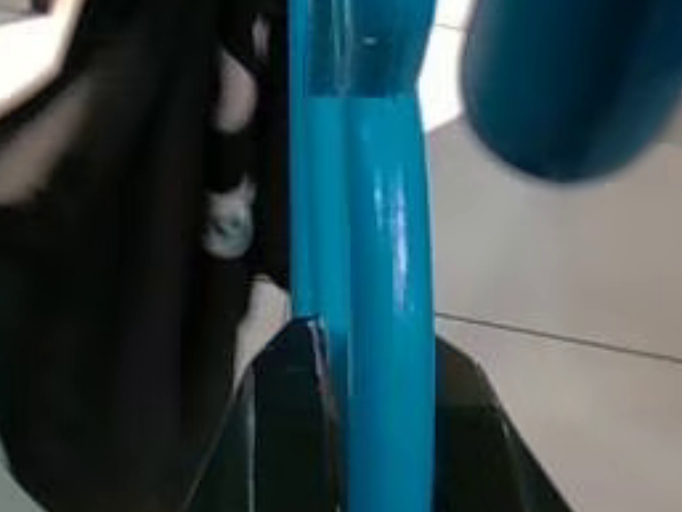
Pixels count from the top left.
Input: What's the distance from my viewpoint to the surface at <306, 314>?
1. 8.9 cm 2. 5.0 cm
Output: 1. 8.9 cm
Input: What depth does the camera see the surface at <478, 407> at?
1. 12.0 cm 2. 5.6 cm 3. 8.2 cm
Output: 3. 8.2 cm
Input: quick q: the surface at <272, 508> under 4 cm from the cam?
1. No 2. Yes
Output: 1. No
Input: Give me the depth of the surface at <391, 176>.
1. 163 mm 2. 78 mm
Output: 2. 78 mm
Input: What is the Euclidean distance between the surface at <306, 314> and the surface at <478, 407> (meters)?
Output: 0.016 m
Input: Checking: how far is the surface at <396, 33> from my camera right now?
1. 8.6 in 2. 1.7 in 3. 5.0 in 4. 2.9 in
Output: 4. 2.9 in
